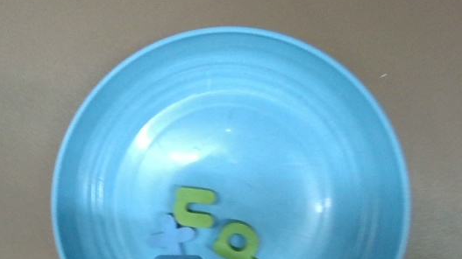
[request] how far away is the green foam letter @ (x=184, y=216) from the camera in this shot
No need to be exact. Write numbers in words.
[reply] twenty-one centimetres
